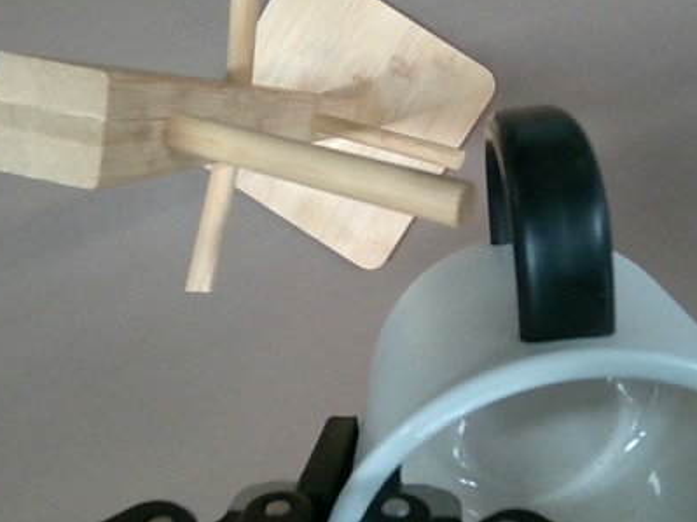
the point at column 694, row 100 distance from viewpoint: 42.9 cm
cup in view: yes
